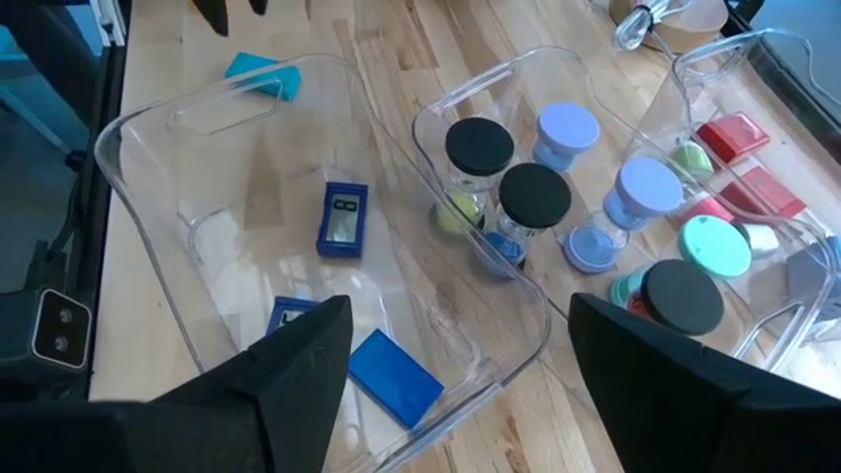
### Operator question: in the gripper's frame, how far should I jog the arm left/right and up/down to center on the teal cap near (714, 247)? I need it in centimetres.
Move 17 centimetres to the right and 4 centimetres down.

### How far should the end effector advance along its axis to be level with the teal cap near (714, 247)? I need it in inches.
6 inches along the approach axis.

